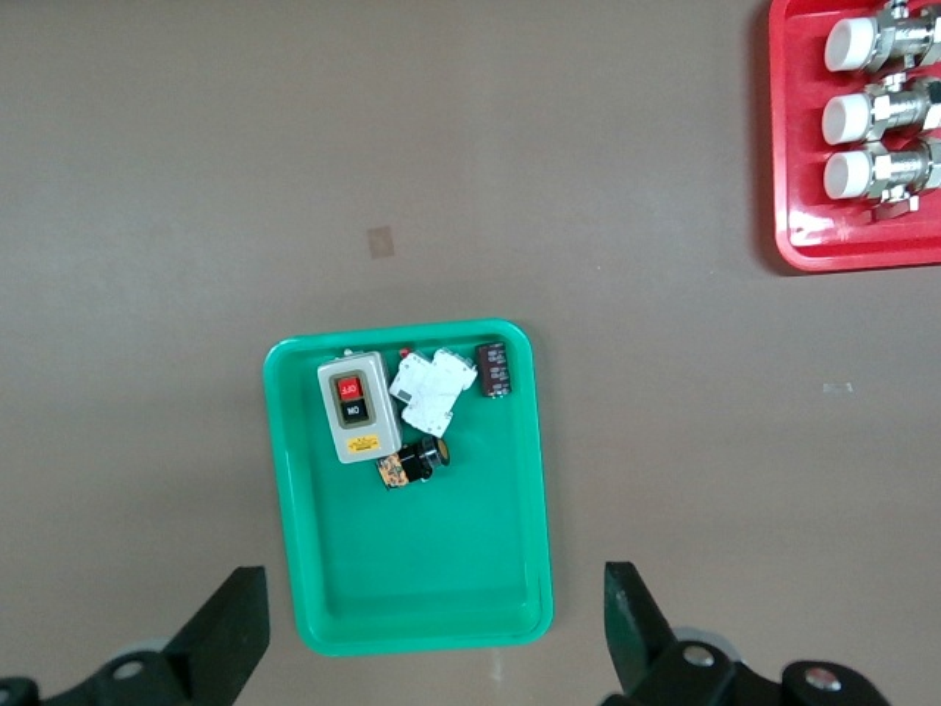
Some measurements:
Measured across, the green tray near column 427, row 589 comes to 26.3 cm.
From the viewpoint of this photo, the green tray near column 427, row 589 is 60.1 cm away.
